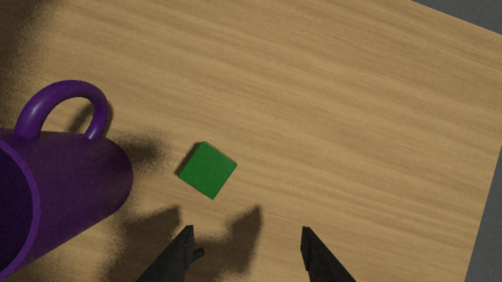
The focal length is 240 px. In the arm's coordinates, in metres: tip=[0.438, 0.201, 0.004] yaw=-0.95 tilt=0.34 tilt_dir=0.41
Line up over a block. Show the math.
Block: at (208, 170)
Spot straight below the gripper: (242, 208)
Error right in the picture ≈ -0.028 m
Error up in the picture ≈ 0.037 m
Picture right, in the arm's axes = (cos(yaw), sin(yaw)) = (cos(-0.95), sin(-0.95)) = (0.582, -0.813)
Picture up, in the arm's axes = (-sin(yaw), cos(yaw)) = (0.813, 0.582)
Move = error right × picture right + error up × picture up = -0.028 × (0.582, -0.813) + 0.037 × (0.813, 0.582) = (0.014, 0.044) m
New position = tip + move = (0.438, 0.201) + (0.014, 0.044) = (0.452, 0.245) m
Distance to move = √(0.014² + 0.044²) = 0.046 m
Lined up already (within 0.02 m)? 0.046 ≥ 0.02, so no
